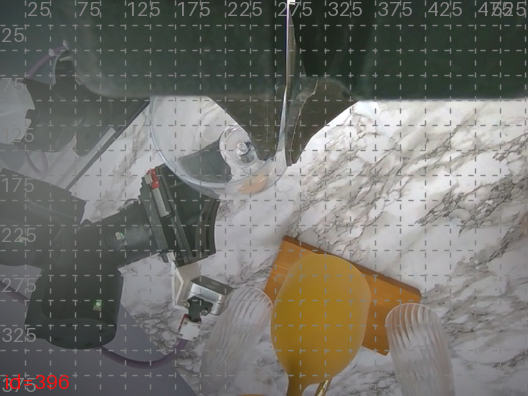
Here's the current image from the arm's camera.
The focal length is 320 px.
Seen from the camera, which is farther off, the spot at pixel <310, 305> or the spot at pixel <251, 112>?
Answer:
The spot at pixel <310, 305>
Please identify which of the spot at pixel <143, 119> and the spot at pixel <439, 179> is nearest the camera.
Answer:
The spot at pixel <439, 179>
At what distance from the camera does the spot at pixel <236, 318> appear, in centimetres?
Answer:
36.3 cm
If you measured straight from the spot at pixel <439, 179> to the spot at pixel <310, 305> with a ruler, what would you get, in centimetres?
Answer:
28.3 cm
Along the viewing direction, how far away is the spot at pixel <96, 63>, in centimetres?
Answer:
3.2 cm
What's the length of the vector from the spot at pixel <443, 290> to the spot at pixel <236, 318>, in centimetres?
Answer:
30.6 cm
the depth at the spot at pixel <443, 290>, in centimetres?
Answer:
46.1 cm
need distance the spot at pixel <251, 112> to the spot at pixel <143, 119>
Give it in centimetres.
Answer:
47.7 cm
